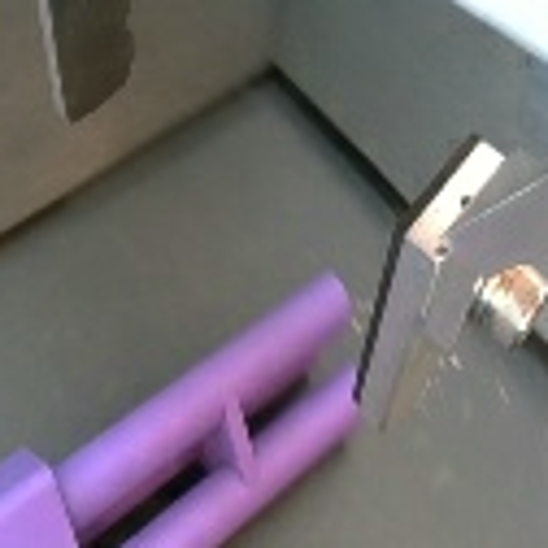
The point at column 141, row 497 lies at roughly 0.205 m from the camera.
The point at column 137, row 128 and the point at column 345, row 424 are 0.137 m apart.
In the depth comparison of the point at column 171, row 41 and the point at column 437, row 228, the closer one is the point at column 437, row 228.
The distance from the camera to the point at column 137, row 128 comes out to 0.298 m.
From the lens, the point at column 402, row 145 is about 0.310 m away.
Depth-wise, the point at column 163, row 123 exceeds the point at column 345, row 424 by 0.071 m.
